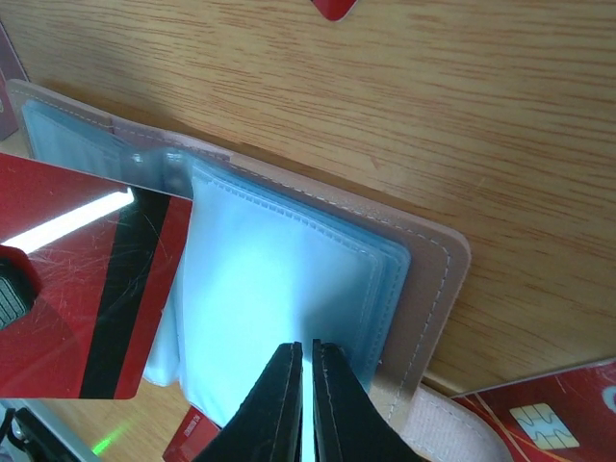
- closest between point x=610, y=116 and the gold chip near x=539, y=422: point x=610, y=116
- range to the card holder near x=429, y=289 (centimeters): 7.8
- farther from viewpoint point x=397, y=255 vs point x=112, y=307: point x=112, y=307
